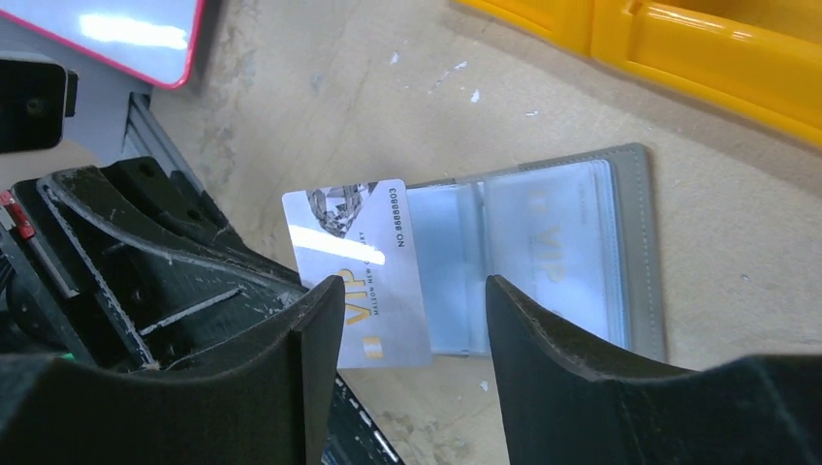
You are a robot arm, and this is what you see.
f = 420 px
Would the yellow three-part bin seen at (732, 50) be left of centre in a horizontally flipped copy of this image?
yes
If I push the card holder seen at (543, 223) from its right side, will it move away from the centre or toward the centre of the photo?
toward the centre
